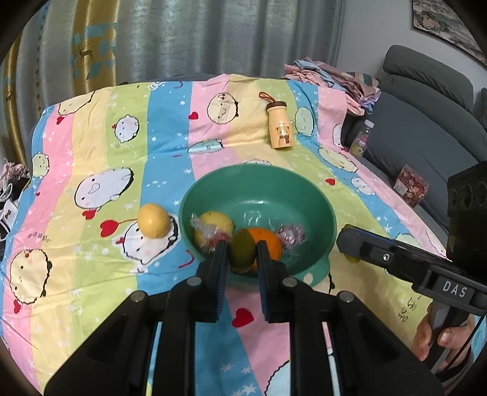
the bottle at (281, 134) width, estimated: 0.063 m
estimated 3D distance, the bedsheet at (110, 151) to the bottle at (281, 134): 0.489 m
